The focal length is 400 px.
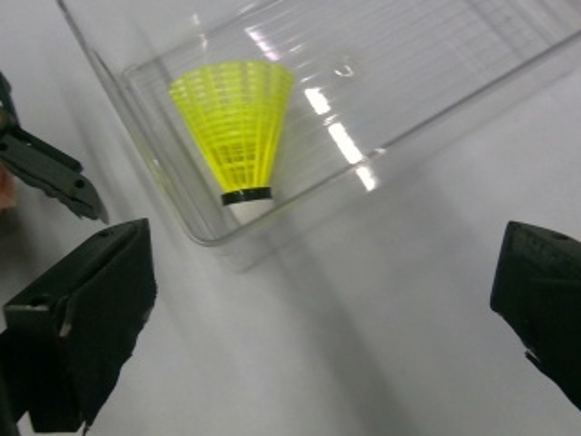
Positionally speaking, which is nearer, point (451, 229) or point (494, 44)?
point (451, 229)

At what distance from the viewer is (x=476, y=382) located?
0.201 meters

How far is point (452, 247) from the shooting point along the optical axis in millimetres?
220

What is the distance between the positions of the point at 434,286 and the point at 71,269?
0.189 metres

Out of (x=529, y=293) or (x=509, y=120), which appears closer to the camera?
(x=529, y=293)

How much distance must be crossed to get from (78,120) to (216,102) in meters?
0.110

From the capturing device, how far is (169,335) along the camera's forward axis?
20.8 centimetres

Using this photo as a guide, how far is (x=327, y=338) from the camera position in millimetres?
208

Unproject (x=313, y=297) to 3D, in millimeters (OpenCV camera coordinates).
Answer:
(12, 43, 213)

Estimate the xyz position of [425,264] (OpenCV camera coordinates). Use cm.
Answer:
(7.4, 2.5, 21.8)

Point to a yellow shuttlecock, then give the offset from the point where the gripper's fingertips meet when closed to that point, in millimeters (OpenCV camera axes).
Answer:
(235, 128), offset (-33, -50, 78)

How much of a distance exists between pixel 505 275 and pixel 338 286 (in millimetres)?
132

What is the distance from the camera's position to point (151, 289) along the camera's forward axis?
0.282 feet

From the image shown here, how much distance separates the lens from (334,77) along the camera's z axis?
24.9 centimetres

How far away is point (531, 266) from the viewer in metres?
0.079

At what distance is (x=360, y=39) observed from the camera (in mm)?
257

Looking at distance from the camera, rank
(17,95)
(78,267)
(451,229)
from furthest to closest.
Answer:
(17,95) → (451,229) → (78,267)
